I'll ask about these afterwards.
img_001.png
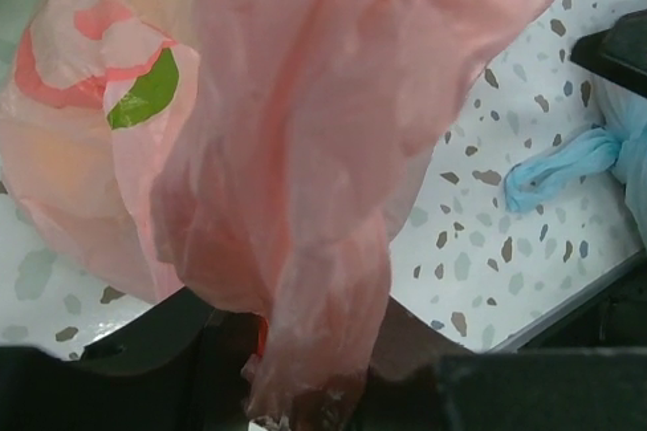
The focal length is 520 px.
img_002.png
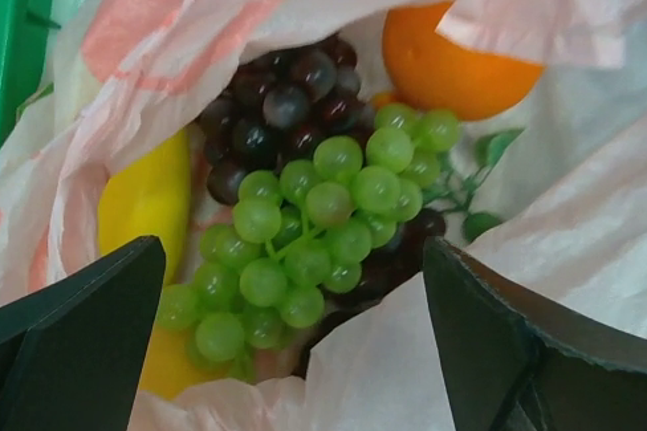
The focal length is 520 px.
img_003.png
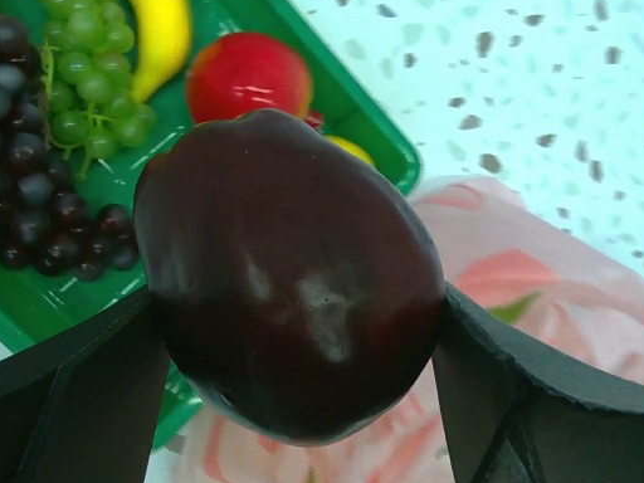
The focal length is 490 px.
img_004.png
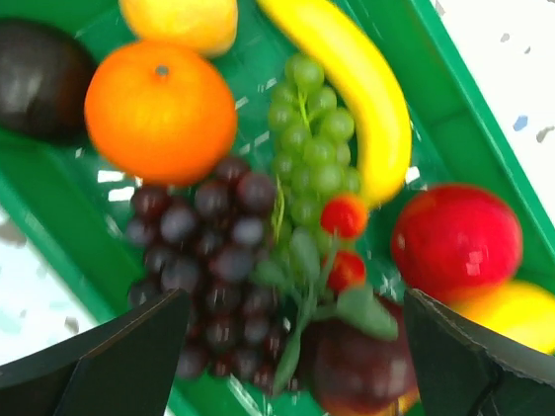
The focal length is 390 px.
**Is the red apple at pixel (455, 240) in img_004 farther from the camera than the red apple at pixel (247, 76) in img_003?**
Nope

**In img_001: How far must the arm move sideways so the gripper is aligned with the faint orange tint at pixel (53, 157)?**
Left 10.9 centimeters

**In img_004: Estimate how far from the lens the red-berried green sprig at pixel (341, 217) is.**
20.1 centimeters

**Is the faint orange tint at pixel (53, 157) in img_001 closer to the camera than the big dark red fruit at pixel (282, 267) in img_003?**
Nope

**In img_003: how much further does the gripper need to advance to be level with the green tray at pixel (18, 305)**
5.9 centimeters

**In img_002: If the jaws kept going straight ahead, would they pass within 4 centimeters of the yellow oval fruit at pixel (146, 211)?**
Nope

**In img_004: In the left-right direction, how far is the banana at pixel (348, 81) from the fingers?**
Right 2.9 centimeters

